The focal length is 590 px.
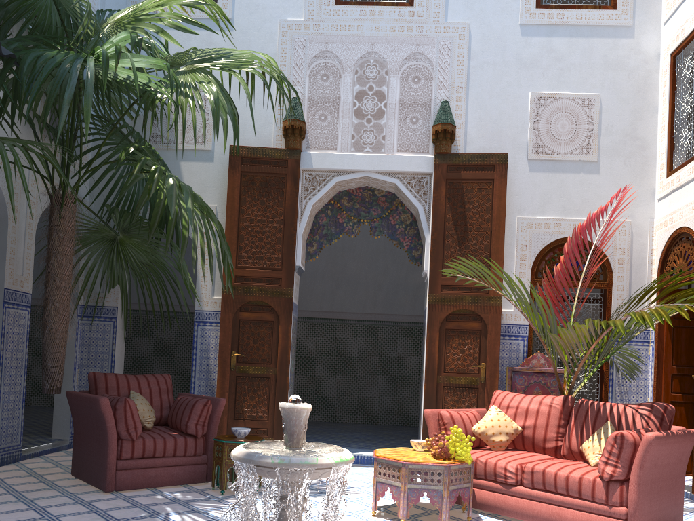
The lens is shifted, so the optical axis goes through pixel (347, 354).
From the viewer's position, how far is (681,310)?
2.62 m

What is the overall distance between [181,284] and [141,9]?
435cm

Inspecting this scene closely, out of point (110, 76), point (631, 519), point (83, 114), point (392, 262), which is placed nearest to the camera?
point (631, 519)

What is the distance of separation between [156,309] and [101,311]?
9.38 ft

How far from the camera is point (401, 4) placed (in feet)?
16.0

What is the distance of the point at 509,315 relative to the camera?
476cm

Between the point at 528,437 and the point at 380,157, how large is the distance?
260cm

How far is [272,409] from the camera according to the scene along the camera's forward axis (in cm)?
476

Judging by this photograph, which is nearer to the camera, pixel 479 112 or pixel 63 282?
pixel 63 282

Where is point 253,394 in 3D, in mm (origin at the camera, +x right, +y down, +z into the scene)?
(-748, 322, 4767)

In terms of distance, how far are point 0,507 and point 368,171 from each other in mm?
3515

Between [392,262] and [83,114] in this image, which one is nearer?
[83,114]

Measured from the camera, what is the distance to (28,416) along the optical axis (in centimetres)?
643

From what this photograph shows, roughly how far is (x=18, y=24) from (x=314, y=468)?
3.92 metres

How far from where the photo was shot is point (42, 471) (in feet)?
12.7

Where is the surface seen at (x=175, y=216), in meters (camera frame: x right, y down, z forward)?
(-1.20, -0.97, 4.16)

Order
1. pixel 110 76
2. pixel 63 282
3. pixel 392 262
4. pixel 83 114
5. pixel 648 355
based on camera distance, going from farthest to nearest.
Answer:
1. pixel 392 262
2. pixel 648 355
3. pixel 83 114
4. pixel 63 282
5. pixel 110 76

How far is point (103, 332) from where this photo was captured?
194 inches

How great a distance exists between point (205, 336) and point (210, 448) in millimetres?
1407

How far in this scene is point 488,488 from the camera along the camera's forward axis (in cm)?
328

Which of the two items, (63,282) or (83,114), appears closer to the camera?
(63,282)

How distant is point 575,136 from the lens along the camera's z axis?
477 centimetres

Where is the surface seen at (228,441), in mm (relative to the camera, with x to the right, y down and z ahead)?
(-695, 507, 3469)
